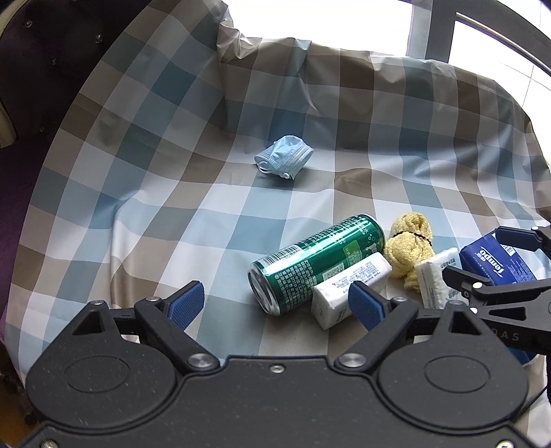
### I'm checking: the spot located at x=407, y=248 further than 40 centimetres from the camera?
Nope

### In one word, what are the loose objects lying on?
Cloth

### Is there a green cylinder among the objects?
Yes, there is one.

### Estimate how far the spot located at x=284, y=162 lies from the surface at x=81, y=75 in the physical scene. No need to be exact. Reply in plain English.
Approximately 41 centimetres.

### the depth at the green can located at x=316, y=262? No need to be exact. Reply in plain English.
Looks like 23 centimetres.

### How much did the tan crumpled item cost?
The photo doesn't show what it cost, so I can't tell.

